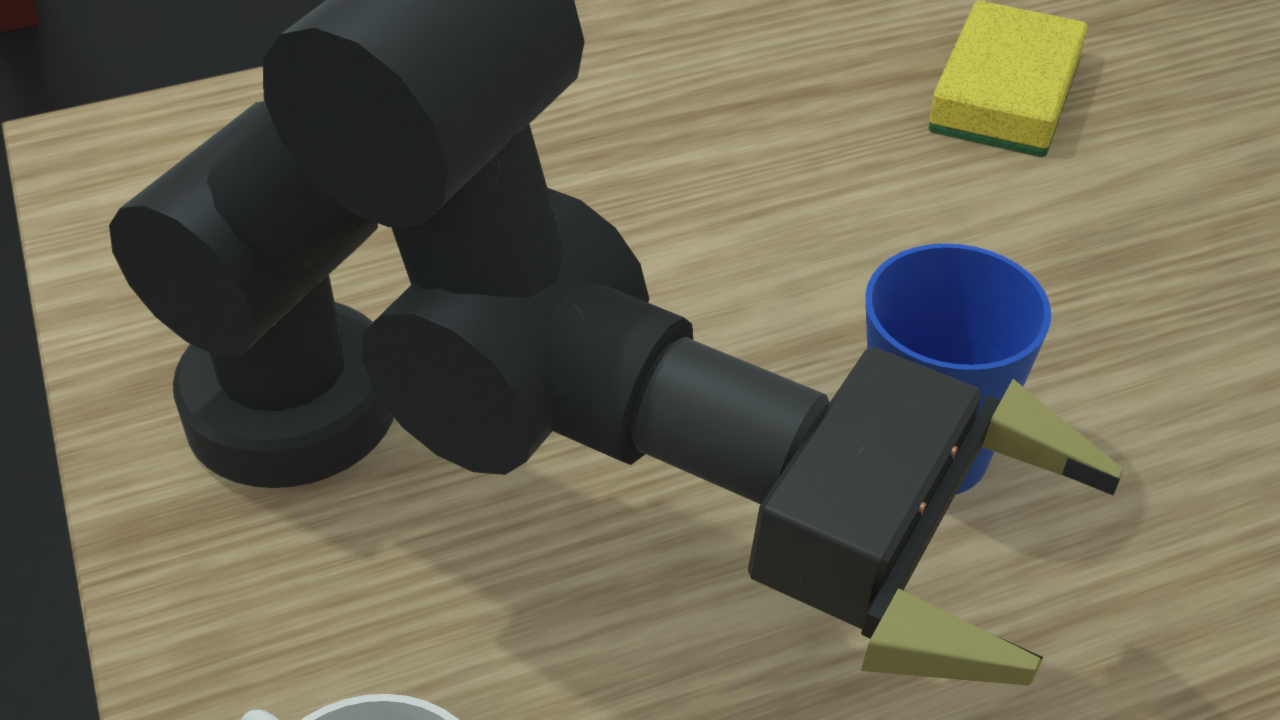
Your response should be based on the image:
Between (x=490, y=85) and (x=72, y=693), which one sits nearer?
(x=490, y=85)

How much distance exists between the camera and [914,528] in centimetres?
56.9

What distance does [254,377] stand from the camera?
2.434ft

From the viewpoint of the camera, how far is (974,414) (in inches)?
23.97

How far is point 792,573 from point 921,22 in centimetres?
59.5

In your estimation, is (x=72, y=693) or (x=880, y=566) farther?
(x=72, y=693)

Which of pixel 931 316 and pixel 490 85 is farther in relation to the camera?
pixel 931 316

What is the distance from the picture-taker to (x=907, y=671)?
533 mm

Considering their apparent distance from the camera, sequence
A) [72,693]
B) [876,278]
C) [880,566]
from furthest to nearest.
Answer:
[72,693] > [876,278] > [880,566]

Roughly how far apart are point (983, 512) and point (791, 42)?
0.409 m

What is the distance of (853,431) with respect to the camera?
58.5 cm

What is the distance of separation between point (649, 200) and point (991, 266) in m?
0.252

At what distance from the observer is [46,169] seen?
948 mm

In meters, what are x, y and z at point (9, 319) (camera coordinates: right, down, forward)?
(-0.800, -0.051, 1.975)

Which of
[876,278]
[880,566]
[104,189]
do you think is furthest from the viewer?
[104,189]

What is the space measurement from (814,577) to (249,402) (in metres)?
0.324

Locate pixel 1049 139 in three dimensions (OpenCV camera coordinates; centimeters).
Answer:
(24.8, -13.3, 94.2)

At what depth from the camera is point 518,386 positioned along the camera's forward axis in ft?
1.938

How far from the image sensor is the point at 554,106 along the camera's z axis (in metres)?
0.991

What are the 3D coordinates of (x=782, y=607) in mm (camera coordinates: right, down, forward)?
(66, 114, 717)

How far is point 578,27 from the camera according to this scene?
1.932 feet

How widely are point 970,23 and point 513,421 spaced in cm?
53.5

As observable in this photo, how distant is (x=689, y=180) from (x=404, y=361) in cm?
36.1
